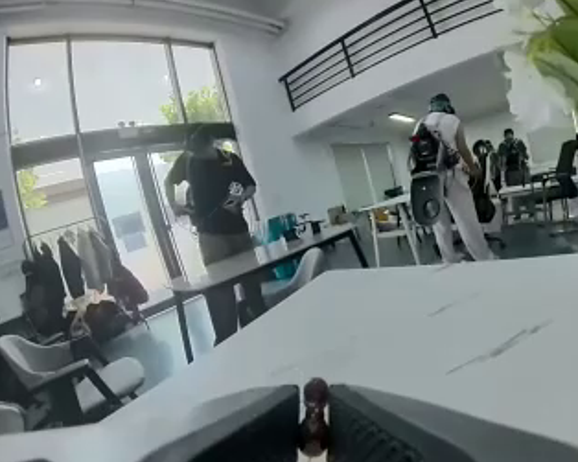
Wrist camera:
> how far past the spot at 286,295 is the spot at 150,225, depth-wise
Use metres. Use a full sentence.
Seen from the camera, the spot at 150,225 lies further off than the spot at 286,295 by about 2.9 metres.
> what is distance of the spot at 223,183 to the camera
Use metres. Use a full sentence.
The picture puts the spot at 223,183 at a depth of 2.0 metres.
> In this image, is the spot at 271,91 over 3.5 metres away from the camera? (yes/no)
Yes
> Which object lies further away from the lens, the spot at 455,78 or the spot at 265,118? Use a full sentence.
Of the spot at 455,78 and the spot at 265,118, the one farther from the camera is the spot at 265,118.
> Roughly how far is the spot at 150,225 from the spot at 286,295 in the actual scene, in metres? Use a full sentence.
distance from the spot at 150,225 to the spot at 286,295 is roughly 3.6 metres
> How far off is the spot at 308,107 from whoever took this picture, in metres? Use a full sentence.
The z-distance from the camera to the spot at 308,107 is 5.1 metres.
